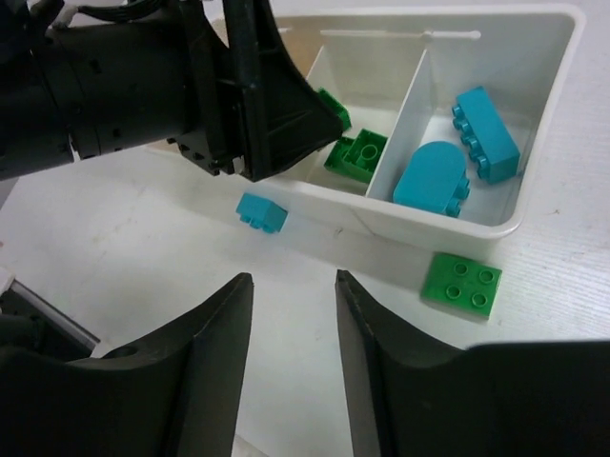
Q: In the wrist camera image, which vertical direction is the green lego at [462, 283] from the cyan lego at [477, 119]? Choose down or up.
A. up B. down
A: B
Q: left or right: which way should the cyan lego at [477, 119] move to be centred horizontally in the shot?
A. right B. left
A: B
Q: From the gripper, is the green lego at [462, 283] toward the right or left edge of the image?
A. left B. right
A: B
